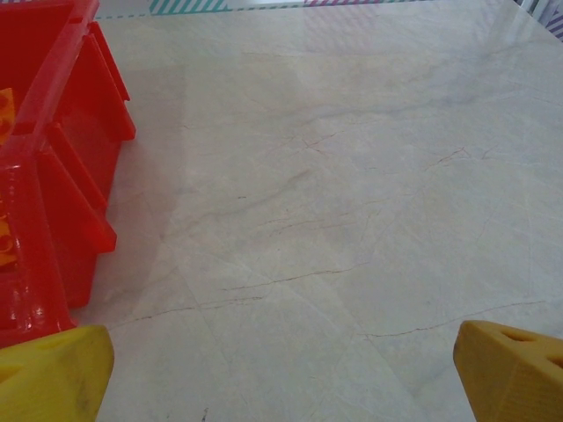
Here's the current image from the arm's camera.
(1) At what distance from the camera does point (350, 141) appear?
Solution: Point (350, 141) sits about 9 in away.
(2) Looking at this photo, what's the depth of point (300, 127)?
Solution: Approximately 9 in.
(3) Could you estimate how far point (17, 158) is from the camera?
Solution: It's roughly 4 in from the lens.
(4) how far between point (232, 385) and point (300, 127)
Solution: 7 in or so.
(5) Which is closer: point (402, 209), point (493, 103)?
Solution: It's point (402, 209).
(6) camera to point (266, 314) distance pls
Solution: About 6 in from the camera.
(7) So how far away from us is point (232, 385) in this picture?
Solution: About 5 in from the camera.
